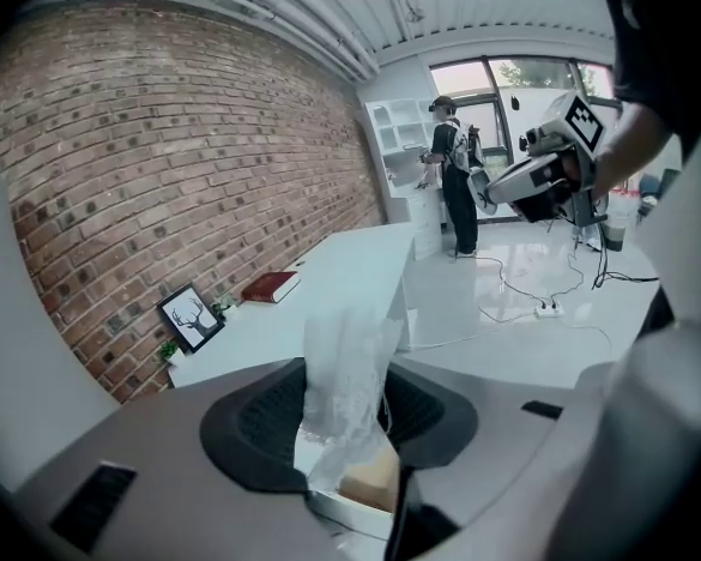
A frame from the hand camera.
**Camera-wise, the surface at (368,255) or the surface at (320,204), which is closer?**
The surface at (368,255)

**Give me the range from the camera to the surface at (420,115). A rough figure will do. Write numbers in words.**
Six feet

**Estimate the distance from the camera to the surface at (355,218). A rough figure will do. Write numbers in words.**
Six feet

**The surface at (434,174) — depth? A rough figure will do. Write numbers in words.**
Seven feet

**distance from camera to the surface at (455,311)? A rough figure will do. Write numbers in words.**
Four feet

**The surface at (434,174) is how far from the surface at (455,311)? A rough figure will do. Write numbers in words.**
Six feet

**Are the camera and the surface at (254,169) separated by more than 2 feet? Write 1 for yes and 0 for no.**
1

